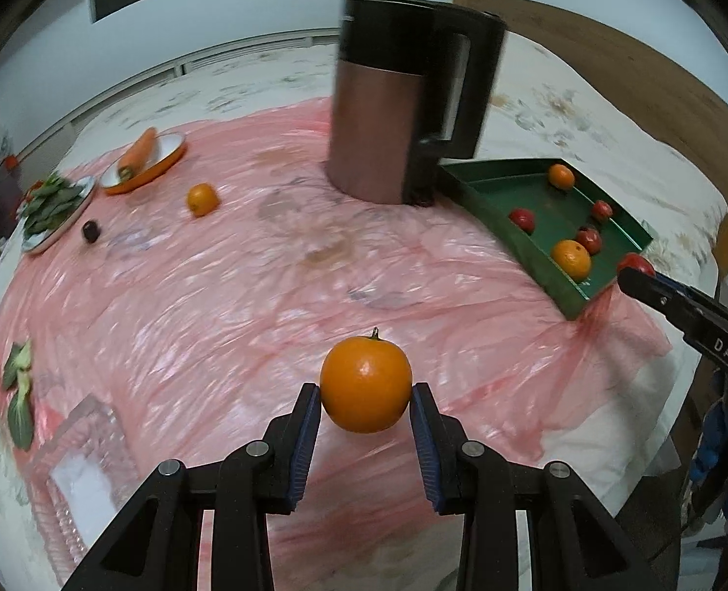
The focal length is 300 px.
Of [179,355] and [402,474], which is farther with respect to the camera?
[179,355]

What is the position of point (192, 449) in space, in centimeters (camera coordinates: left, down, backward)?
(10.8, 9.5, -14.7)

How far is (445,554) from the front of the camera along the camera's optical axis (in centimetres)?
11.5

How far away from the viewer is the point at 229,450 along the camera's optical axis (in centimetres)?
14.8

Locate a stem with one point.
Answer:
(375, 333)

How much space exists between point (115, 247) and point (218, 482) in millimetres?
346

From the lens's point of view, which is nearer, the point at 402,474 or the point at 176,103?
the point at 402,474

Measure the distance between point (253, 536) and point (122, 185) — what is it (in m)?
0.493

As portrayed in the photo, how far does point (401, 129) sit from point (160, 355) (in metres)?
0.292

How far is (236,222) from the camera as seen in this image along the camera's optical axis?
0.280 meters

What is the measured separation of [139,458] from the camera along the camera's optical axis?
0.142m

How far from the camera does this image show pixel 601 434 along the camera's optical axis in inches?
6.01

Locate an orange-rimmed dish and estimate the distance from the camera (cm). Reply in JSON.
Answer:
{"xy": [146, 165], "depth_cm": 35.2}

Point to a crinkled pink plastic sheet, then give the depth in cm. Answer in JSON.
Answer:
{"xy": [215, 297], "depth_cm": 22.0}

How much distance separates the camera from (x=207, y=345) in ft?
0.636

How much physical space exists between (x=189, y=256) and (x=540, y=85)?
3.053ft

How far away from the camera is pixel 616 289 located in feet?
0.853

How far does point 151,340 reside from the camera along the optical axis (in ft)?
0.637

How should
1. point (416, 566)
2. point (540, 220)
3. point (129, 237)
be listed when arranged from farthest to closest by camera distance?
1. point (540, 220)
2. point (129, 237)
3. point (416, 566)

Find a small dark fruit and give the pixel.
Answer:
(91, 230)

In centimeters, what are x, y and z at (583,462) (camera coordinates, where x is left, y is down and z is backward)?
(-15.9, 11.6, -14.6)
